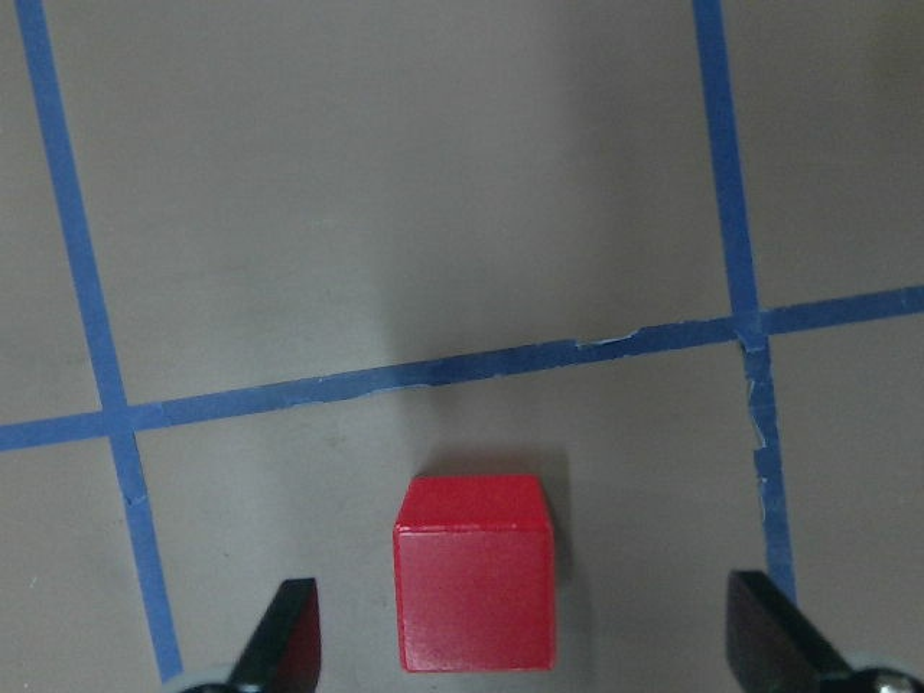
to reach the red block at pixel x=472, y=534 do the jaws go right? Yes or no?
no

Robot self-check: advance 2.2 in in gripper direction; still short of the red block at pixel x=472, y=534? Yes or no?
no

